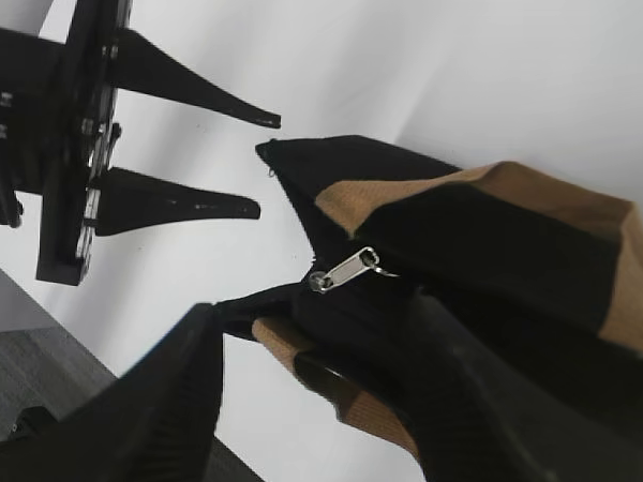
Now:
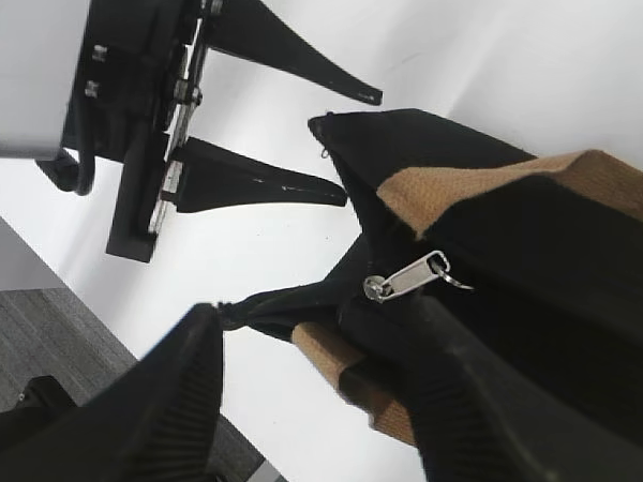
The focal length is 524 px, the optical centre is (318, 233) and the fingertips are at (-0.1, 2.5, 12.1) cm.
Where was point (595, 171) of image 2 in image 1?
[511, 179]
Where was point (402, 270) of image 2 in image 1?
[339, 265]
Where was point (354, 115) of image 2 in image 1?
[297, 141]
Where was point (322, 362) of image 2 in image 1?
[278, 350]
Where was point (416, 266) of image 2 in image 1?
[351, 260]
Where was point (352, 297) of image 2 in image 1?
[300, 292]
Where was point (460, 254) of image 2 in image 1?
[388, 250]
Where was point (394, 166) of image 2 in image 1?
[331, 181]
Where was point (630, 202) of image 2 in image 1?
[548, 204]
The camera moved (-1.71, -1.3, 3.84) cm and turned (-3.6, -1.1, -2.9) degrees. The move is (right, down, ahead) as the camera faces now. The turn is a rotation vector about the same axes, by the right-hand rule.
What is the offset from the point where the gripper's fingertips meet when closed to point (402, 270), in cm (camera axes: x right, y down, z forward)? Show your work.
In image 1: (339, 265)
Lens distortion: small
Without the rotation = (339, 265) rotated by (3.6, 1.1, 2.9) degrees = (348, 233)
Parallax in x = 348 − 402 = -54 px
Pixels from centre = 348 − 318 = 30 px
Depth = (focal length × move right − pixels from centre × move ahead) ÷ parallax = (524 × (-1.71) − 30 × 3.84) ÷ (-54) = (-896.04 − 115.2) ÷ (-54) = -1011.24 ÷ (-54) = 18.7 cm
Right of the camera = (x − centre x) × depth ÷ focal length = (402 − 318) × 18.7 ÷ 524 = 3.0 cm
Down from the camera = (y − centre y) × depth ÷ focal length = (270 − 233) × 18.7 ÷ 524 = 1.3 cm
Offset = (right, down, depth) − fingertips = (3.0, 1.3, 18.7) − (-0.1, 2.5, 12.1) = (3.1, -1.2, 6.6) cm
Is that point where the fingertips would close? no
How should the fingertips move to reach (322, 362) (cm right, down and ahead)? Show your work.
In image 1: (278, 350)
Lens distortion: small
Without the rotation = (278, 350) rotated by (3.6, 1.1, 2.9) degrees = (284, 314)
Parallax in y = 314 − 362 = -48 px
Pixels from centre = 314 − 233 = 81 px
Depth = (focal length × move down − pixels from centre × move ahead) ÷ parallax = (524 × (-1.3) − 81 × 3.84) ÷ (-48) = (-681.2 − 311.04) ÷ (-48) = -992.24 ÷ (-48) = 20.7 cm
Right of the camera = (x − centre x) × depth ÷ focal length = (322 − 318) × 20.7 ÷ 524 = 0.2 cm
Down from the camera = (y − centre y) × depth ÷ focal length = (362 − 233) × 20.7 ÷ 524 = 5.1 cm
Offset = (right, down, depth) − fingertips = (0.2, 5.1, 20.7) − (-0.1, 2.5, 12.1) = (0.3, 2.6, 8.6) cm
Is that point where the fingertips would close? no
